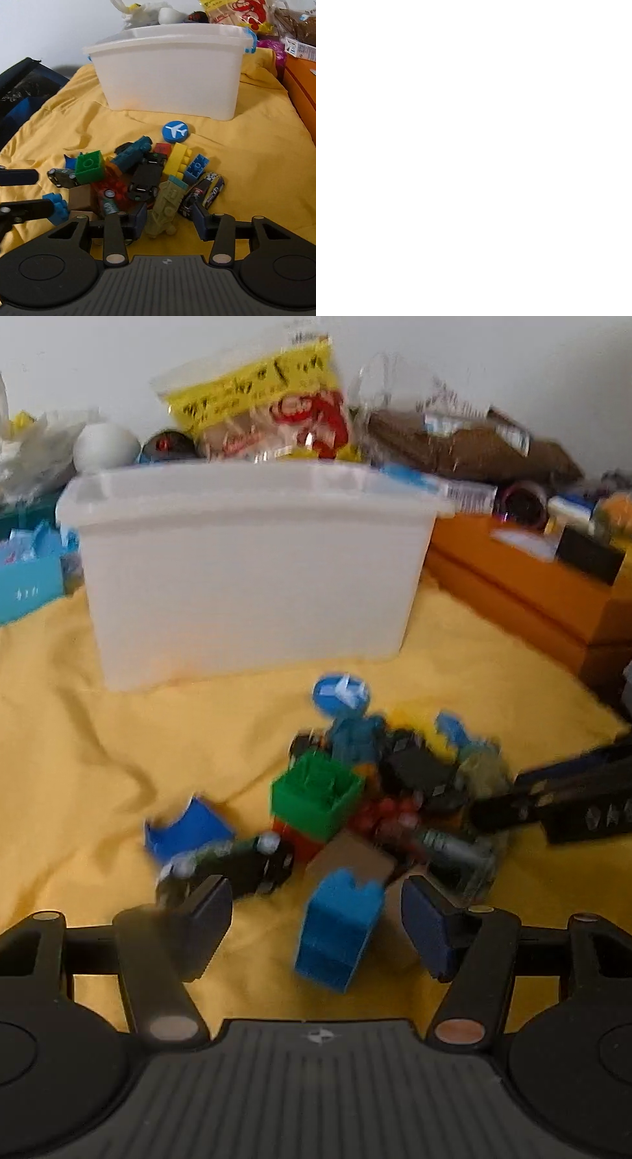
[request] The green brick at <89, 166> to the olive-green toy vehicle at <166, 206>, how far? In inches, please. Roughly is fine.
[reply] 4 in
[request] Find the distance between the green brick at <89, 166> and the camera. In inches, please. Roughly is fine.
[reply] 8 in
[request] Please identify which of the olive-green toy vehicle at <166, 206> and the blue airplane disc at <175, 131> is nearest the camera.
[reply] the olive-green toy vehicle
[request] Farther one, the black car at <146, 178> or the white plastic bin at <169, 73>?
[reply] the white plastic bin
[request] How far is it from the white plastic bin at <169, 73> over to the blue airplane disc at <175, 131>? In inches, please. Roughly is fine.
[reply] 3 in
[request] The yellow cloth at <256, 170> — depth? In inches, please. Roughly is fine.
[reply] 8 in
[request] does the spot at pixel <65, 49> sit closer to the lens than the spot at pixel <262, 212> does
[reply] no
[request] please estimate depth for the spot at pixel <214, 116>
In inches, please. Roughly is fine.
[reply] 11 in
